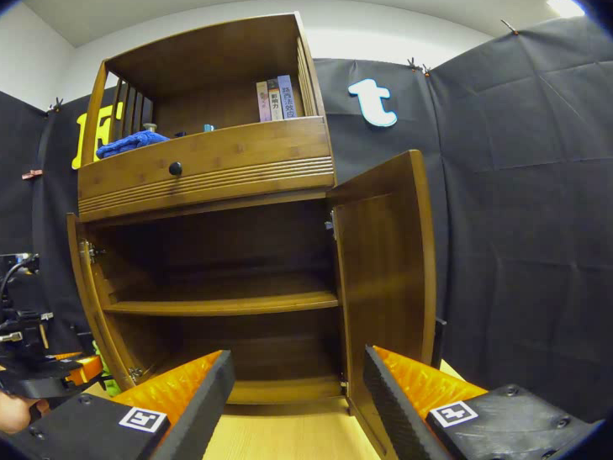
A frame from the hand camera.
Please determine whether the spot at pixel [476, 178] is closer to the camera than the spot at pixel [430, 321]. Yes or no?
Answer:
No
Tell me if the spot at pixel [318, 124] is beyond 30 centimetres from the camera. Yes or no?
Answer:
Yes
The spot at pixel [318, 124] from the spot at pixel [430, 321], distance, in centimeters?
Answer:
42.2 centimetres
is the spot at pixel [445, 181] more distant from the lens than the spot at pixel [266, 35]
Yes or no?
Answer:
Yes
